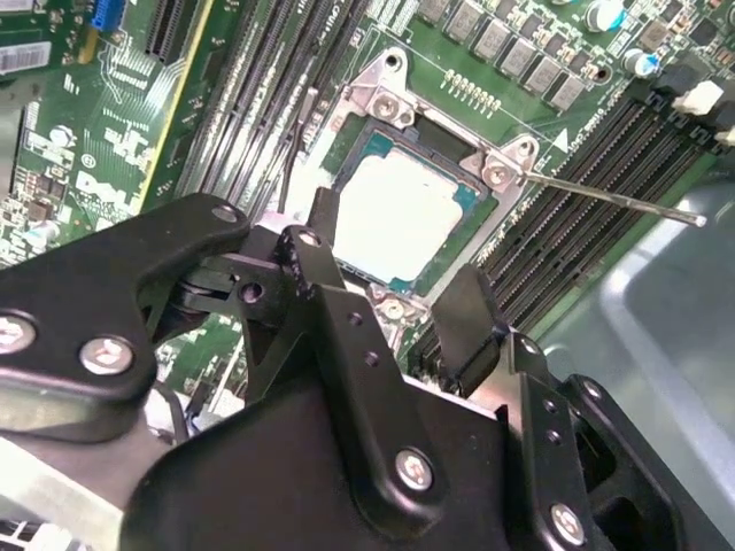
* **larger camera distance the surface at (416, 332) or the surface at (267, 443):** surface at (416, 332)
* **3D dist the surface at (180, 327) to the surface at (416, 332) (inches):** 5.1
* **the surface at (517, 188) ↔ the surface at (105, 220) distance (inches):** 6.5
